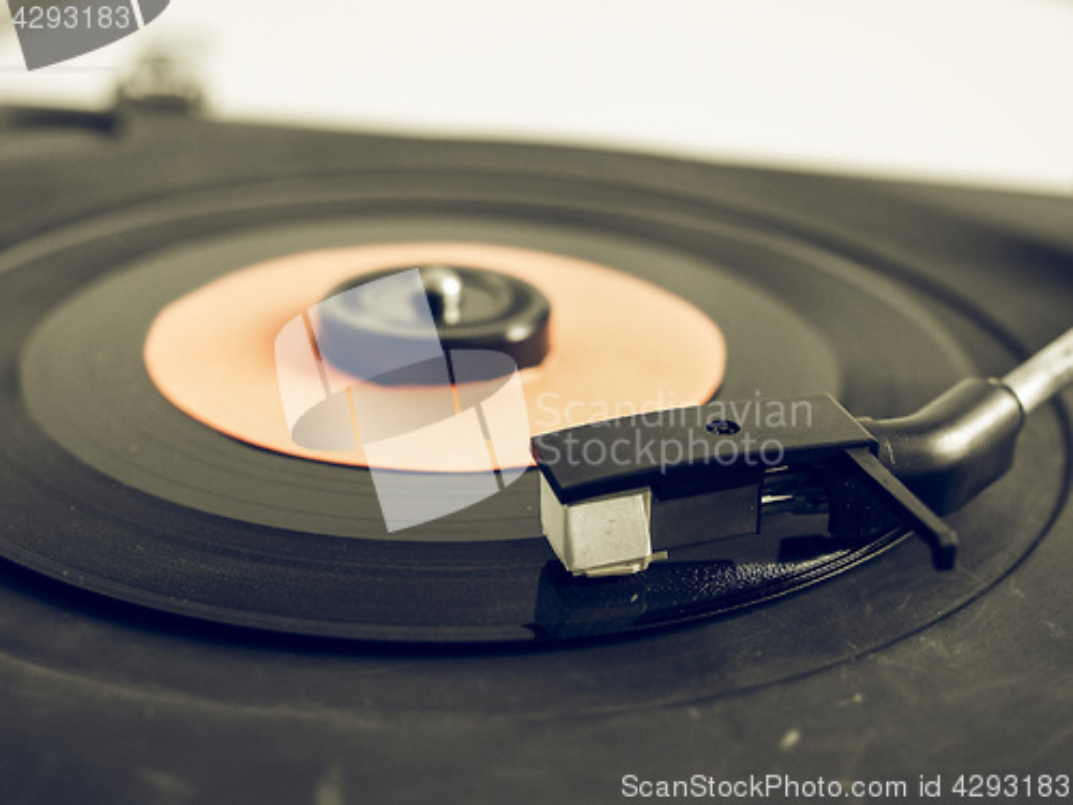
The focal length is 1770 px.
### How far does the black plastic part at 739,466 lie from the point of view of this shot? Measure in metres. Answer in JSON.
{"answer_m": 0.239}

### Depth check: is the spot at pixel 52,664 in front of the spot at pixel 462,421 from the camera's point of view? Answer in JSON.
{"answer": true}

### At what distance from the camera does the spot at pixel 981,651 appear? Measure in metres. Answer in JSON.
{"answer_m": 0.241}

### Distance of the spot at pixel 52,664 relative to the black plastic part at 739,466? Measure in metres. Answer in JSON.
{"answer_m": 0.095}

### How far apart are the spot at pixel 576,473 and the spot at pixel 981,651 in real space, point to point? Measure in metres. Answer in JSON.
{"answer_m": 0.061}

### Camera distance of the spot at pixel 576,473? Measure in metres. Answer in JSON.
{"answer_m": 0.233}

